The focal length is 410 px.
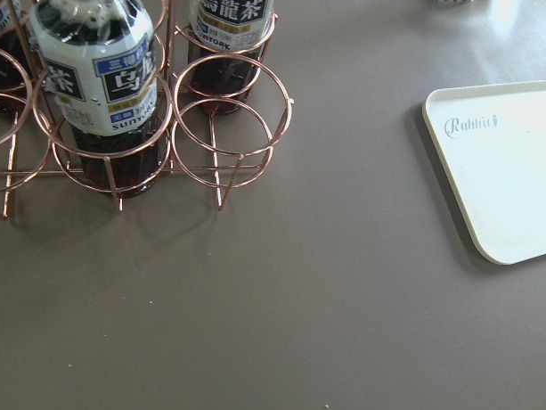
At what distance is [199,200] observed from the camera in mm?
395

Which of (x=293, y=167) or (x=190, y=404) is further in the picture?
(x=293, y=167)

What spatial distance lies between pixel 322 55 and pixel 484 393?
403 millimetres

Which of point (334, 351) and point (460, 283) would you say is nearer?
point (334, 351)

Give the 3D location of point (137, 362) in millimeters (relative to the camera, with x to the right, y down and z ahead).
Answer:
(-109, 127, 334)

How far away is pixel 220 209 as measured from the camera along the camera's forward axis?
393mm

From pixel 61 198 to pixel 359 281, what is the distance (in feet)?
0.935

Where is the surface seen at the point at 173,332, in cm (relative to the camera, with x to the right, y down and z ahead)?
(-8.4, 10.7, 34.8)

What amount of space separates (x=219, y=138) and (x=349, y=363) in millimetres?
250

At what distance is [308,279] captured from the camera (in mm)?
395

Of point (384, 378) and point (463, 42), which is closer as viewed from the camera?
point (384, 378)

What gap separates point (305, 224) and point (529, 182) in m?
0.304

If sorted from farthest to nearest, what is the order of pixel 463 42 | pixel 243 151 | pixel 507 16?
pixel 507 16
pixel 463 42
pixel 243 151

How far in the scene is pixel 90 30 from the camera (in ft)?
0.700

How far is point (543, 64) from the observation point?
1.967ft

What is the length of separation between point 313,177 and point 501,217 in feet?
0.764

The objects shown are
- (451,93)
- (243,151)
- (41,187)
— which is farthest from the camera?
(451,93)

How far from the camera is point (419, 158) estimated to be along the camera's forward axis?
48.1cm

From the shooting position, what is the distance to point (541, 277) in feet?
1.530

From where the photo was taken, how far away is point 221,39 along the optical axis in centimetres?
31.8

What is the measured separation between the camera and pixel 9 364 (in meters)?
0.311

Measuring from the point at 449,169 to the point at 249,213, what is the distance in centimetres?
23.8

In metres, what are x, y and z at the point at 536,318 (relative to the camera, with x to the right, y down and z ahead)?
(0.287, 0.124, 0.446)
